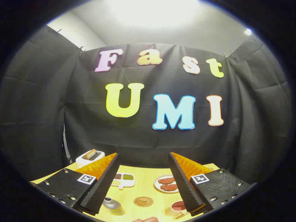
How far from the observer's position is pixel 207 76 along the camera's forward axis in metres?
0.74

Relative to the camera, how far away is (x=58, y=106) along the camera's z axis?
645 millimetres

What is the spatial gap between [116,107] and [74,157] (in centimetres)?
75.2

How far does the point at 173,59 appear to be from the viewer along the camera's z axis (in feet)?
2.52

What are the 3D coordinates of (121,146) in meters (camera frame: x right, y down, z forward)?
(-0.202, 0.310, 0.708)

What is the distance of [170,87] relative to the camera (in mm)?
739

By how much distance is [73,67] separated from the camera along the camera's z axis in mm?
749

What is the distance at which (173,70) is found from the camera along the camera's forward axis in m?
0.75

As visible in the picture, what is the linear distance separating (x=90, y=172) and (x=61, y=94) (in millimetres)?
995

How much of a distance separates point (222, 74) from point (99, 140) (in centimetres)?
133.9

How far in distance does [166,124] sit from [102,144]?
0.54 m

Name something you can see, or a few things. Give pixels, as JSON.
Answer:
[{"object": "bottle", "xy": [113, 206]}, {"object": "coaster", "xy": [143, 201]}]

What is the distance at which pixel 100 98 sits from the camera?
74.5cm

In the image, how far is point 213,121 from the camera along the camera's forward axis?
706mm

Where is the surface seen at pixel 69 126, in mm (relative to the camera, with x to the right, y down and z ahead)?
(-738, 156, 728)
